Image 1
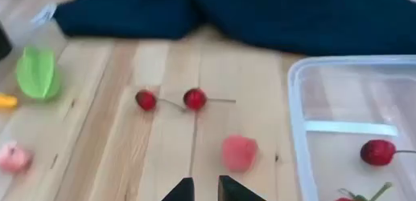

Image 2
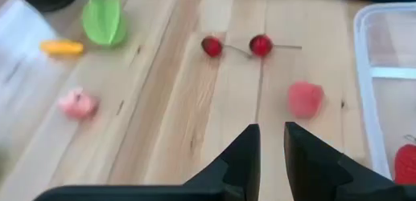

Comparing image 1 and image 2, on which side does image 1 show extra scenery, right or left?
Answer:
right
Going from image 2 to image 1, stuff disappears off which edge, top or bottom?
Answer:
bottom
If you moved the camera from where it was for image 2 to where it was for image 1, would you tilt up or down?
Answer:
up
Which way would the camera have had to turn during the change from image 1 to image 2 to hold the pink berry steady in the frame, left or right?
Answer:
right
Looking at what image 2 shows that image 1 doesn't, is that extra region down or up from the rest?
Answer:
down
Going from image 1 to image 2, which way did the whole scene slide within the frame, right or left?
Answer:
right
